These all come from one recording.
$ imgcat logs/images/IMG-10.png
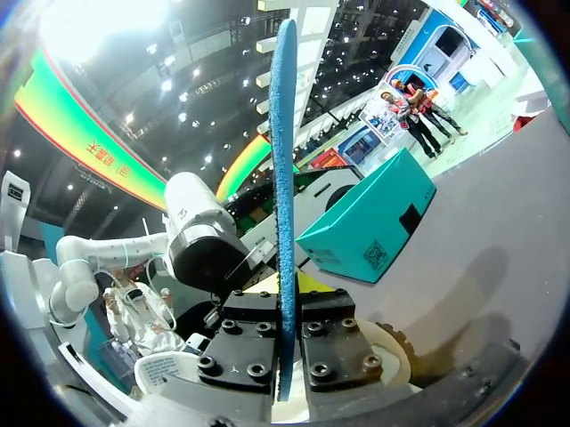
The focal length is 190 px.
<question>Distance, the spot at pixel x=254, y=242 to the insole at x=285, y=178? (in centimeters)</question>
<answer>Approx. 251 cm.</answer>
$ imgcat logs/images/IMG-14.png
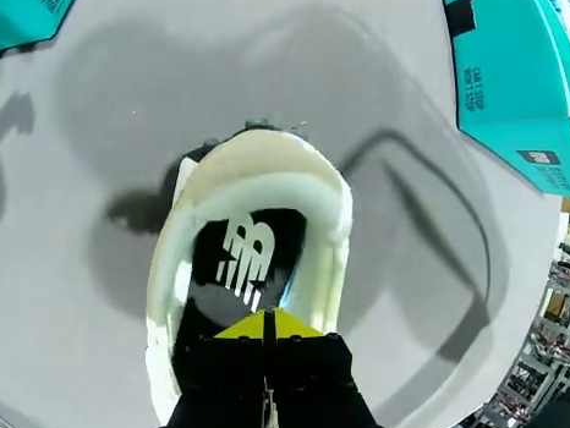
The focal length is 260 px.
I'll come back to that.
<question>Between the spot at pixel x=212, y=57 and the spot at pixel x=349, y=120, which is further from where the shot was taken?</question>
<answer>The spot at pixel x=349, y=120.</answer>
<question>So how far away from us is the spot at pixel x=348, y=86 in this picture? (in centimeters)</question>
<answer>Approx. 19 cm.</answer>
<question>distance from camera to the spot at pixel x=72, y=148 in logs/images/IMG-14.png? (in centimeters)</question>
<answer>Approx. 14 cm.</answer>
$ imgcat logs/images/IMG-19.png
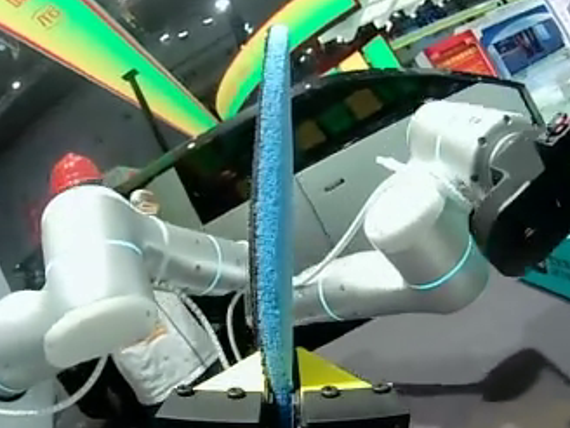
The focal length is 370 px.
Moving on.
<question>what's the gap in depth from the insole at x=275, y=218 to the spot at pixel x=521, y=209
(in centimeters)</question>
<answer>Approx. 12 cm.</answer>
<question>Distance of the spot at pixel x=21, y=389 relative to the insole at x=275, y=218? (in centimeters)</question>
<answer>Approx. 53 cm.</answer>
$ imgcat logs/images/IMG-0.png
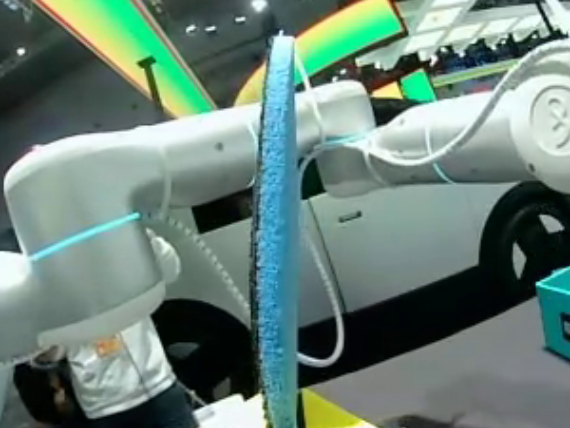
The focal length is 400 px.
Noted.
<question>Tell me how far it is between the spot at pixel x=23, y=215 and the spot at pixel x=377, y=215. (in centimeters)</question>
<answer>Approx. 243 cm.</answer>
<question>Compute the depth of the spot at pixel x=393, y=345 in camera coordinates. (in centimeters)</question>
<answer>Approx. 261 cm.</answer>
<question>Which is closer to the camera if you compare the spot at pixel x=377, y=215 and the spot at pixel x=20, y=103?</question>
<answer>The spot at pixel x=377, y=215.</answer>
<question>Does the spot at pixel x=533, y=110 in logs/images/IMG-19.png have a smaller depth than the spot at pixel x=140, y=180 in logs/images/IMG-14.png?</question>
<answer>Nope.</answer>
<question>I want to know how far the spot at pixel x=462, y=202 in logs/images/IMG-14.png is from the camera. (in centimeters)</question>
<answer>Approx. 24 cm.</answer>
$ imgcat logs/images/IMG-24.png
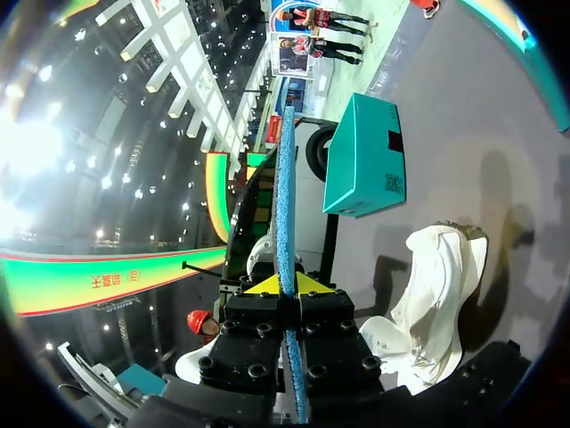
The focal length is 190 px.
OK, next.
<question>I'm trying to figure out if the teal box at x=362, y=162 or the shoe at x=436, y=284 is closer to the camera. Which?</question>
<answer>The shoe.</answer>
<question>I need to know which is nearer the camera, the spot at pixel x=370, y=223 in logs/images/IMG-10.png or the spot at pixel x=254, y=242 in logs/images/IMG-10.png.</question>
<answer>The spot at pixel x=370, y=223 in logs/images/IMG-10.png.</answer>
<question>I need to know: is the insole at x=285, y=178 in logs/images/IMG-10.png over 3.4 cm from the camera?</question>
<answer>Yep.</answer>
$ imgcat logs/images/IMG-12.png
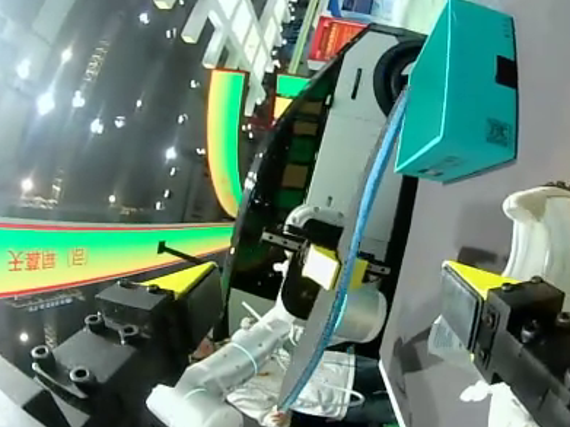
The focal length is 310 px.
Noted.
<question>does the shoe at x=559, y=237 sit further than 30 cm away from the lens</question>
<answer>Nope.</answer>
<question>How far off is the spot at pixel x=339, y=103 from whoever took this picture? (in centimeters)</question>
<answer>Approx. 270 cm.</answer>
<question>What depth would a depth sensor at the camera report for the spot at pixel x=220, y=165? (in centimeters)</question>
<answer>Approx. 685 cm.</answer>
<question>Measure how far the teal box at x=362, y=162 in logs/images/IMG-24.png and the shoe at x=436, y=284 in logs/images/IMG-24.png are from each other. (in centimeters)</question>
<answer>Approx. 31 cm.</answer>
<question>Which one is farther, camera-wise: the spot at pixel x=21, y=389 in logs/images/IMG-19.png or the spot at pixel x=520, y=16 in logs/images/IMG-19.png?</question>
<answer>The spot at pixel x=520, y=16 in logs/images/IMG-19.png.</answer>
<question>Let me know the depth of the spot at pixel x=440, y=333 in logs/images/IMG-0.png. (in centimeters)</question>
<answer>Approx. 260 cm.</answer>
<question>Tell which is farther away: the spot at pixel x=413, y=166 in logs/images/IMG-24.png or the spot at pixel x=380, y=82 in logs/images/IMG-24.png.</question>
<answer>The spot at pixel x=380, y=82 in logs/images/IMG-24.png.</answer>
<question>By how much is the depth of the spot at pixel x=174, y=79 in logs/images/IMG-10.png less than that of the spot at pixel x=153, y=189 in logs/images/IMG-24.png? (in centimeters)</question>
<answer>123 cm.</answer>
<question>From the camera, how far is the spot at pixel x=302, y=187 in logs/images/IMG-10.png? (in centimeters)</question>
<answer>Approx. 280 cm.</answer>
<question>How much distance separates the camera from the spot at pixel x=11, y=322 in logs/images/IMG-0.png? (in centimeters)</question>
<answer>Approx. 31 cm.</answer>
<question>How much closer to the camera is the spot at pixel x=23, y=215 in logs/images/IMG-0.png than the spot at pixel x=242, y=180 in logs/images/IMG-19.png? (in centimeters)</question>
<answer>239 cm.</answer>
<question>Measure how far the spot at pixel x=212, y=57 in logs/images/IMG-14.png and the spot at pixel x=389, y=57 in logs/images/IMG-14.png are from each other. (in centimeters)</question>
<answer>Approx. 16 cm.</answer>
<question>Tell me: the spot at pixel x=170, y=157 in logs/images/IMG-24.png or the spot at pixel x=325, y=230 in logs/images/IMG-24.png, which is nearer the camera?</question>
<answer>The spot at pixel x=325, y=230 in logs/images/IMG-24.png.</answer>
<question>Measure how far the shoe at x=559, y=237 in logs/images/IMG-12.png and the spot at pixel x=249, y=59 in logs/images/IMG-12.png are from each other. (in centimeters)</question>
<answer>Approx. 789 cm.</answer>
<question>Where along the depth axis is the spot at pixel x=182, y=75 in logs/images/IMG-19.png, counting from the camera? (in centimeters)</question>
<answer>Approx. 648 cm.</answer>
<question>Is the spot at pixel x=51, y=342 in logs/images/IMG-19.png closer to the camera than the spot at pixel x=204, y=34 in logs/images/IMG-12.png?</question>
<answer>Yep.</answer>
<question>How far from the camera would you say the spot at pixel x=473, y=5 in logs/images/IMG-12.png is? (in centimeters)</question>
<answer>Approx. 39 cm.</answer>
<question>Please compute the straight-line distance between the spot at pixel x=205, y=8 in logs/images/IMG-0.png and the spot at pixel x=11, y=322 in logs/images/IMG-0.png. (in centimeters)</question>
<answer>Approx. 698 cm.</answer>
